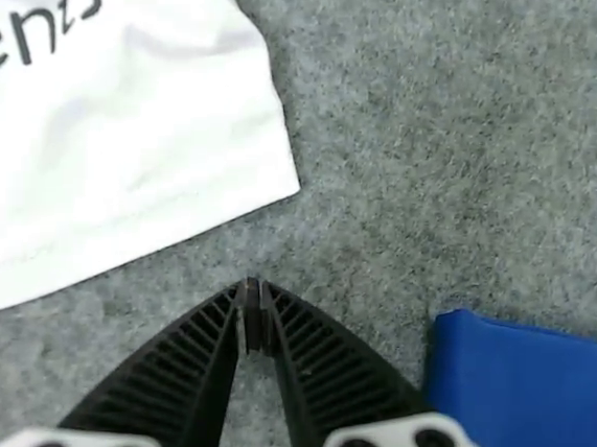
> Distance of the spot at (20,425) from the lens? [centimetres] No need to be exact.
13cm
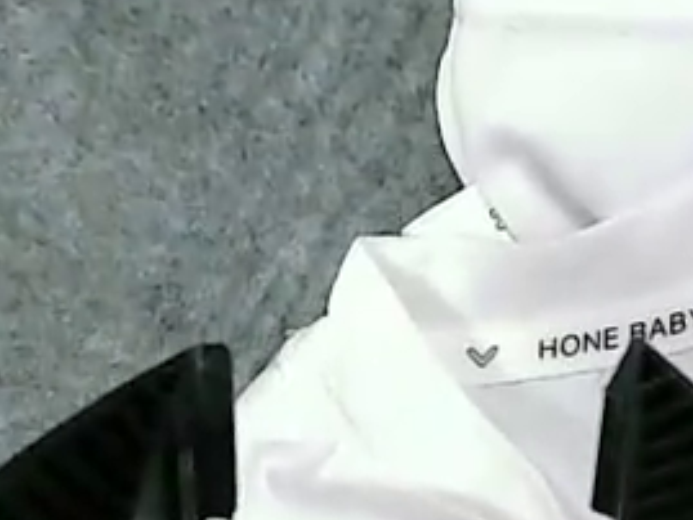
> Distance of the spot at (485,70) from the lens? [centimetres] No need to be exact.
19cm
